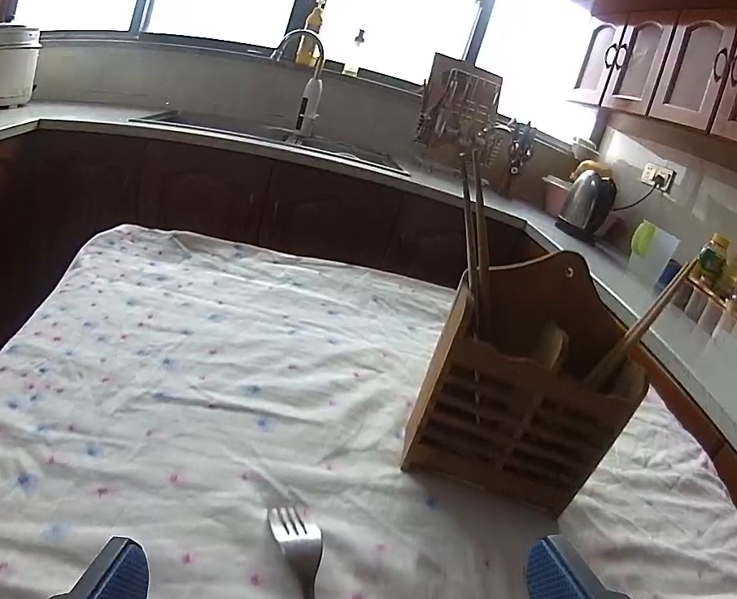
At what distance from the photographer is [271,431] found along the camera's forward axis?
1.231ft

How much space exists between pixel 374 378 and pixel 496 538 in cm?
20.4

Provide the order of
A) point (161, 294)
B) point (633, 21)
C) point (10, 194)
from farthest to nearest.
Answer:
point (633, 21) → point (10, 194) → point (161, 294)

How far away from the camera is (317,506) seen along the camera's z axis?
320mm

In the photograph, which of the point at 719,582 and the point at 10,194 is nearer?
the point at 719,582

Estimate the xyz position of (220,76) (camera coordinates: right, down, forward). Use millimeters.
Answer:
(-575, -942, 1859)

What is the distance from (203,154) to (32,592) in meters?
1.31

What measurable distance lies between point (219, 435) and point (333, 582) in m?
0.14

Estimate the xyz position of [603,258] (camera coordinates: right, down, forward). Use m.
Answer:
(0.711, -0.151, 1.415)

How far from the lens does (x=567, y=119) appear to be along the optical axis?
87.71 inches

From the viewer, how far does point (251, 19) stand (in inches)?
75.60

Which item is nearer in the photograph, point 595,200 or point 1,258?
point 1,258

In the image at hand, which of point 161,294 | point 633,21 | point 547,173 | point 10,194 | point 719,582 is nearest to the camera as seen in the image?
point 719,582

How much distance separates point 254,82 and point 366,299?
1597mm

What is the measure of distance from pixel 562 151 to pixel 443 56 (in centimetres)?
66.0

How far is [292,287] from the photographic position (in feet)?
2.03

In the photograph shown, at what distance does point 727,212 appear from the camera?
1362 millimetres

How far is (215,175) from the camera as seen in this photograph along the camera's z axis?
4.480 feet

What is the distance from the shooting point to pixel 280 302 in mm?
581

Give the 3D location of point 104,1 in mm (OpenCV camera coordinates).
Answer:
(-1126, -1431, 1756)

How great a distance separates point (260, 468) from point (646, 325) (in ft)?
1.09

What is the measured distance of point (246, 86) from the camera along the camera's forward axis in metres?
1.89

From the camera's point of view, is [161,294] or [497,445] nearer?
[497,445]
